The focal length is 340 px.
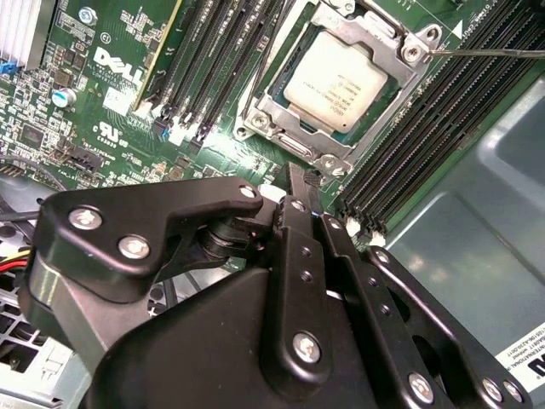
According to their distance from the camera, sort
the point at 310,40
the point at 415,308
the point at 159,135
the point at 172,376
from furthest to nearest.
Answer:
the point at 159,135 > the point at 310,40 > the point at 415,308 > the point at 172,376

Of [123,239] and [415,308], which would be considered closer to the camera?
[123,239]

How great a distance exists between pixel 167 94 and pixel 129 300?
135 mm

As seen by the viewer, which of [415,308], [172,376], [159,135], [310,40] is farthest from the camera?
[159,135]

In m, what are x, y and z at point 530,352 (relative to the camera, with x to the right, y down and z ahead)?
(0.096, 0.055, 0.123)

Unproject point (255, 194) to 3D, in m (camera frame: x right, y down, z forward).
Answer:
(-0.006, -0.003, 0.118)

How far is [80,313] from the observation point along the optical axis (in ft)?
0.21

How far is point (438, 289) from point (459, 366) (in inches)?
3.70

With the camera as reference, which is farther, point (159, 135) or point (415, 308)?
point (159, 135)

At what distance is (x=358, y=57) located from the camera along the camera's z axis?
166 mm

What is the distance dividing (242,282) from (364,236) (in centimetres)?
14.1

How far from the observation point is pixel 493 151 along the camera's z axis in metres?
0.19

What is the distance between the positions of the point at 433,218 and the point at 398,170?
0.04m

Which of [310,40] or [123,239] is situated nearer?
[123,239]

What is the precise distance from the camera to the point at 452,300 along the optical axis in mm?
163

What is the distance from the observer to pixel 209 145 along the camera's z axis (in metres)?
0.20

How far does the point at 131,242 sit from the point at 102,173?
0.16 m

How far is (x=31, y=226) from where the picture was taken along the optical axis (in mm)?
208

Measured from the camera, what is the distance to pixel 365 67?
16.8cm

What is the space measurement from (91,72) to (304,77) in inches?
4.40

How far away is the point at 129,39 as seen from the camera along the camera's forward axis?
168 mm

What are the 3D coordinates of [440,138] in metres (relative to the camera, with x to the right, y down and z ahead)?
(0.097, -0.037, 0.191)

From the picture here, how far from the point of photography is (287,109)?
0.18 metres
